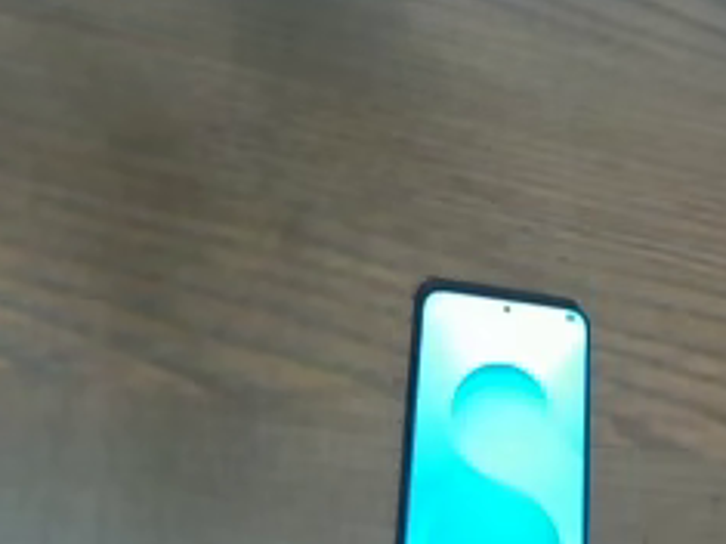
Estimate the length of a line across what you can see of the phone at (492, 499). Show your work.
True size ≈ 7.5 cm
Opposite edges: (403, 498), (585, 502)
Size in pixels = √((585 − 403)² + (502 − 498)²) = 182 px
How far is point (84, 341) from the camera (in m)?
0.376
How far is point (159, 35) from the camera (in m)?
0.429
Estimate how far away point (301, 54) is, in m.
0.445
